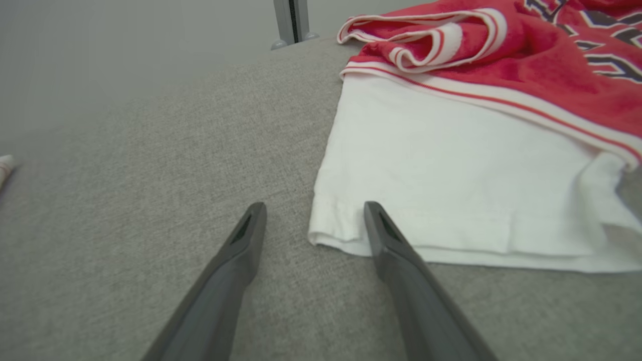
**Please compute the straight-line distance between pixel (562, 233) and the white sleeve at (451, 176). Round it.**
~4 centimetres

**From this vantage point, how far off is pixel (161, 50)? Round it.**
~44 centimetres

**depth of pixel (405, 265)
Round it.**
~7 centimetres

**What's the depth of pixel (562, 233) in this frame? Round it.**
~9 centimetres

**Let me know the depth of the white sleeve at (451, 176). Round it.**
~11 centimetres

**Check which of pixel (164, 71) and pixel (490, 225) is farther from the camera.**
pixel (164, 71)

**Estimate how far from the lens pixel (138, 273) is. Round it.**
~10 centimetres

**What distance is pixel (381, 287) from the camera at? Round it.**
~9 centimetres

